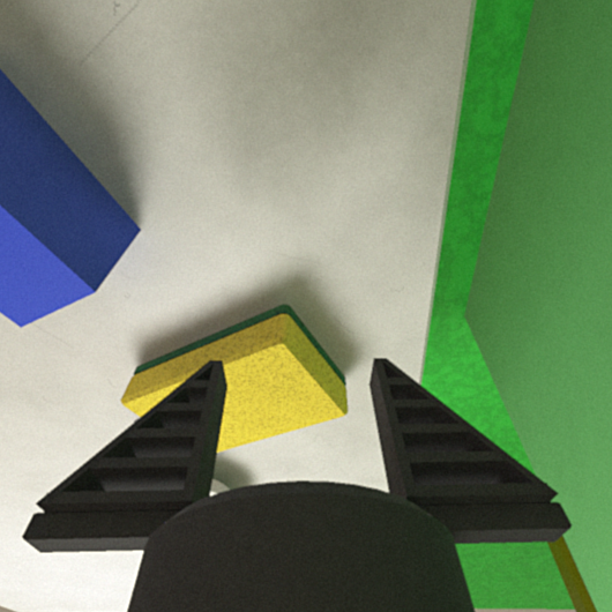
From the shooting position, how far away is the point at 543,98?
2.102ft

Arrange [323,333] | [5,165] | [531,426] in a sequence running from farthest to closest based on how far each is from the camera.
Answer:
[531,426]
[323,333]
[5,165]

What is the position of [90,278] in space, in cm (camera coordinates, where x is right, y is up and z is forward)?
(-7.0, 0.9, 12.0)

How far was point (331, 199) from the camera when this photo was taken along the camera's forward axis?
0.460ft

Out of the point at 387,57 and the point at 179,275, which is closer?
the point at 387,57

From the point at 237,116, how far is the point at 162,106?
25mm

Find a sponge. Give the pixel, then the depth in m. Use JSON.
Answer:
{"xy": [259, 374], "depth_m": 0.171}

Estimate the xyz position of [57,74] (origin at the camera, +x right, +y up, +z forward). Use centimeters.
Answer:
(-7.8, 7.3, 11.5)

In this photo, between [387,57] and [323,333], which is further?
[323,333]

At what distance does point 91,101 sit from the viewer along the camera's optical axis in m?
0.12

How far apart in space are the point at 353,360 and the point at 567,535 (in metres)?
0.75

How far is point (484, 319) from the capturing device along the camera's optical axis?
0.98m

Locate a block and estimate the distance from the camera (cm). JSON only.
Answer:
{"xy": [38, 210], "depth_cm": 11.0}

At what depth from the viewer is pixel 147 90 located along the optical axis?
0.386 ft

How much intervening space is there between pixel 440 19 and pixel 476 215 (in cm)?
90.7

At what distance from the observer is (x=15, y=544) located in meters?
0.42

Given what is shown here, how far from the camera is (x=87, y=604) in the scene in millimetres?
616

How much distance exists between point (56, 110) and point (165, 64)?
0.138 feet

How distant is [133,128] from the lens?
125mm
